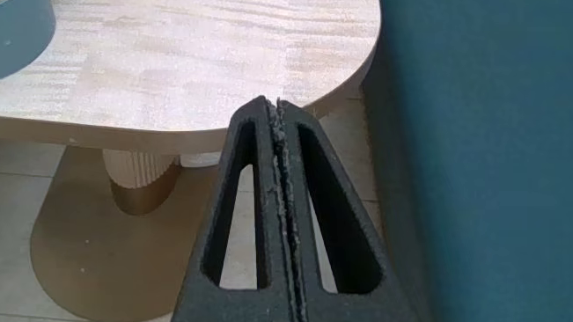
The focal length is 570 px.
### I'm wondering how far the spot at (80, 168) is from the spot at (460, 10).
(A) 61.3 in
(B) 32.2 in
(B)

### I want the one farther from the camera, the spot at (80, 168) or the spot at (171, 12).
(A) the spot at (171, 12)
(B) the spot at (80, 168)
(B)

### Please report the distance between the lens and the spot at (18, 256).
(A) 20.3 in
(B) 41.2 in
(B)

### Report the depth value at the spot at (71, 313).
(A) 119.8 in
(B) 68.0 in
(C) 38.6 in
(C)

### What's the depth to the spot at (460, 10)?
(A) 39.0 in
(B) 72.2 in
(A)

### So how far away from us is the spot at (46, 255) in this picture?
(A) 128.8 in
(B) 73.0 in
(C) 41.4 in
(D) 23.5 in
(C)

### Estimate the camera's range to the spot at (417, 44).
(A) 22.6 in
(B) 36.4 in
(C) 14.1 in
(B)

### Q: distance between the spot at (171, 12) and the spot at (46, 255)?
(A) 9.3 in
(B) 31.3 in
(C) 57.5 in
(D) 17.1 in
(B)

